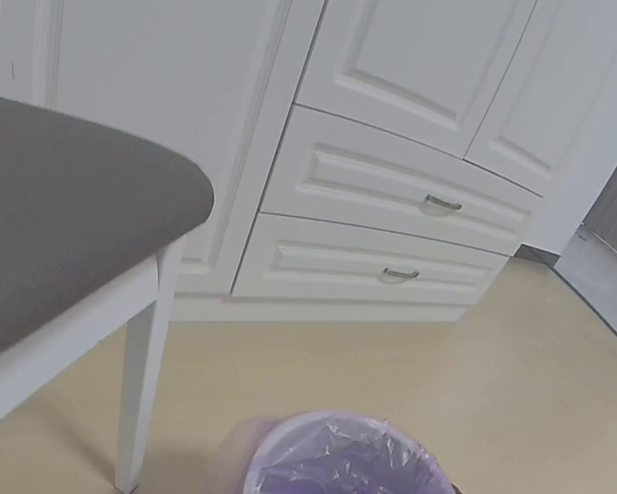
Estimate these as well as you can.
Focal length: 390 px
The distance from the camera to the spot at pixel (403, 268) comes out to thirty-six inches.
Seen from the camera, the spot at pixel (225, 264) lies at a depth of twenty-seven inches.
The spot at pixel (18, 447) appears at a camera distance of fifteen inches.
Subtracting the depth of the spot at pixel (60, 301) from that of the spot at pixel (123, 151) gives four inches.
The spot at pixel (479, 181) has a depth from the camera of thirty-four inches.
